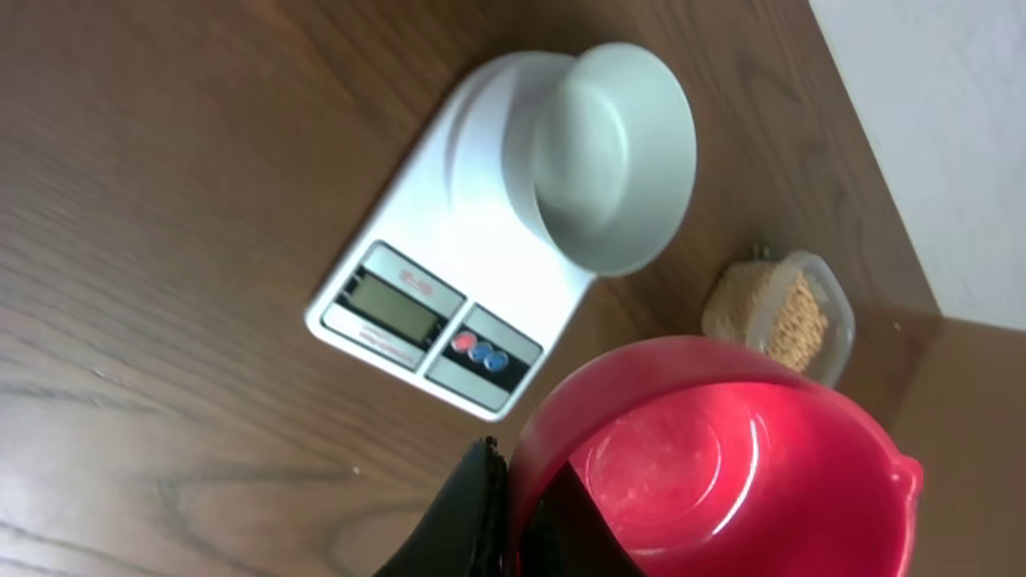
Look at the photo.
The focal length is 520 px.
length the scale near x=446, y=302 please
It comes to about 22.6 cm.
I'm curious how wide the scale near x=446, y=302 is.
That'd be about 11.9 cm.
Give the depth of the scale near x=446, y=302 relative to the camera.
The scale near x=446, y=302 sits about 30.8 cm away.
